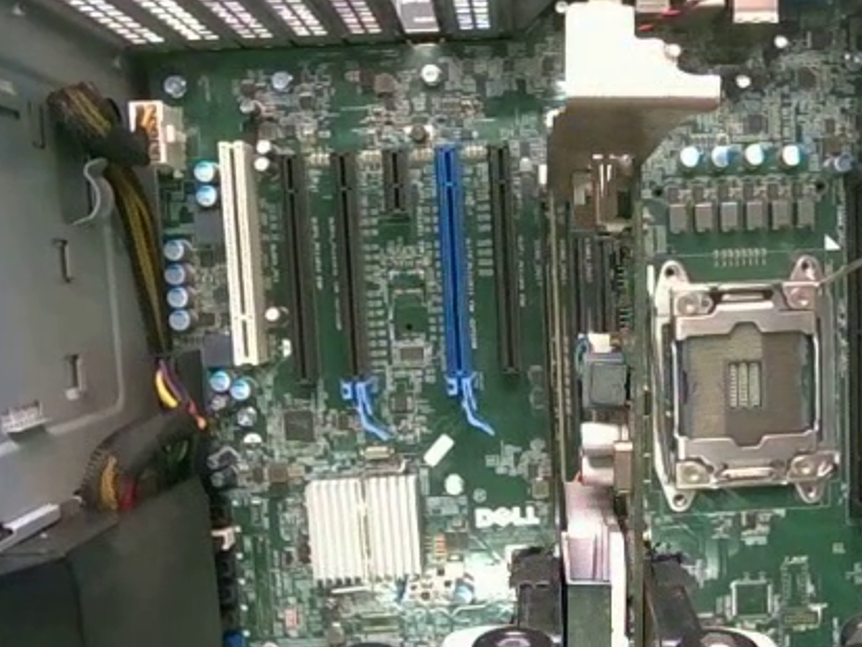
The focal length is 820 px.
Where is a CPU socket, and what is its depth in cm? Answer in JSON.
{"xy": [741, 357], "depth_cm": 33.4}
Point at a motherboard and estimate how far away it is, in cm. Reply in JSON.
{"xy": [424, 343], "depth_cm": 33.1}
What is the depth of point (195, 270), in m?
0.324
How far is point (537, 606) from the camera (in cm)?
13.2
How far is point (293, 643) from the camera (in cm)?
33.8
